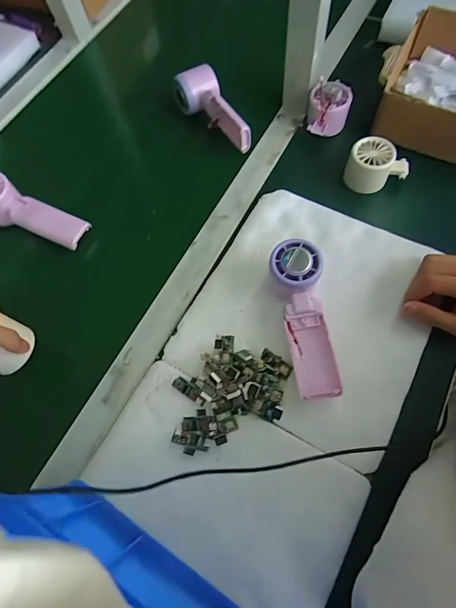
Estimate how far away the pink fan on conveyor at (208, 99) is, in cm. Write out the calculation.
Edge pixels: (189, 68), (243, 153)
Actual size ≈ 14.8 cm
Size in the image = √((243 − 189)² + (153 − 68)²) = 101 px
Focal length ≈ 360 px
Distance = focal length × actual size / size in the image = 360 × 14.8 / 101 = 52.8 cm
